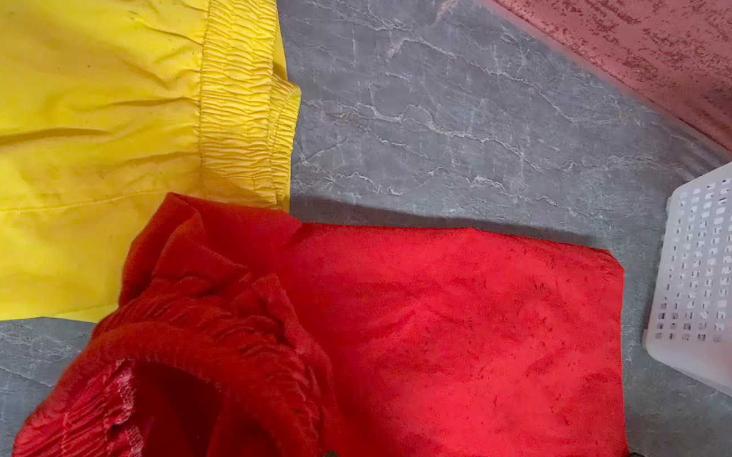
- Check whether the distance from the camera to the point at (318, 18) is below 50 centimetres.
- yes
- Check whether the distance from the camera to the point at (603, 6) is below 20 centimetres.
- no
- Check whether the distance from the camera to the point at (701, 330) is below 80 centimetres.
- yes
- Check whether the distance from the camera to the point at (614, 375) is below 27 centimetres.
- no
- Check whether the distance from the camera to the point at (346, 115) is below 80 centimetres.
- yes
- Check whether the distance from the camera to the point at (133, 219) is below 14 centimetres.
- no
